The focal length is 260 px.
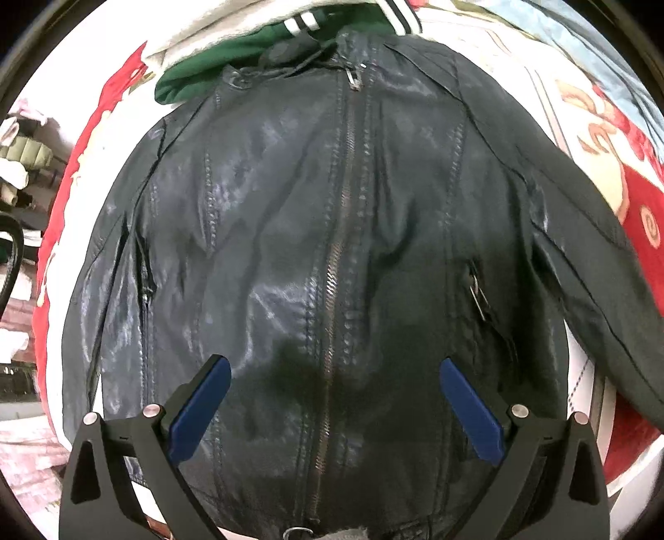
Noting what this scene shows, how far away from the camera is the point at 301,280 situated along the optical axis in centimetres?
19.1

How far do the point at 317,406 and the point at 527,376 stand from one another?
0.546 ft

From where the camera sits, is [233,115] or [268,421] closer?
[268,421]

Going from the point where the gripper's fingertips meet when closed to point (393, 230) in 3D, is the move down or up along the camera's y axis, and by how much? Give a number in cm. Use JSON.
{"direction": "up", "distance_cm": 7.3}

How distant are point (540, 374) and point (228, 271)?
27.7 centimetres

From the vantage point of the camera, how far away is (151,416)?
0.06 m

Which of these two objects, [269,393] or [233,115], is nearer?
[269,393]

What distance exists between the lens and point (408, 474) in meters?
0.14

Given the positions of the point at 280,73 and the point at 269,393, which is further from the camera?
the point at 280,73

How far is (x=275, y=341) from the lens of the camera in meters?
0.18

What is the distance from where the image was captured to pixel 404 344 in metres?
0.17

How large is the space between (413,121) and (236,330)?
0.25 m

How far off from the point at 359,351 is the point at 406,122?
0.22 metres

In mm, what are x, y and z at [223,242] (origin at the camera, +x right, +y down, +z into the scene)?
(-103, -34, 216)

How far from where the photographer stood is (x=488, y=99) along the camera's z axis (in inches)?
7.86

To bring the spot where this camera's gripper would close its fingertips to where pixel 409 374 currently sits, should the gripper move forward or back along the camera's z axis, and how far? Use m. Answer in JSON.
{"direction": "forward", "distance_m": 0.031}

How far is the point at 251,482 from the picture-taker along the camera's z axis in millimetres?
159

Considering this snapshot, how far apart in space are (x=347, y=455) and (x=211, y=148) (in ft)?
1.10

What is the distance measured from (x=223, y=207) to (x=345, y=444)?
0.23m

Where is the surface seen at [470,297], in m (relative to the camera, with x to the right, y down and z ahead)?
(0.101, 0.014, 0.168)

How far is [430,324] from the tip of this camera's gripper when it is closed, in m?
0.08

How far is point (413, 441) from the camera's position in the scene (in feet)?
0.48

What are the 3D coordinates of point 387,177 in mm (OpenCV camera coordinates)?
(45, -87, 202)

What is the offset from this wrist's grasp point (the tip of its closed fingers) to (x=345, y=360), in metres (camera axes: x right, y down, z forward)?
(0.008, 0.022, 0.040)

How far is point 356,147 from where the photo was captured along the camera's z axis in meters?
0.21
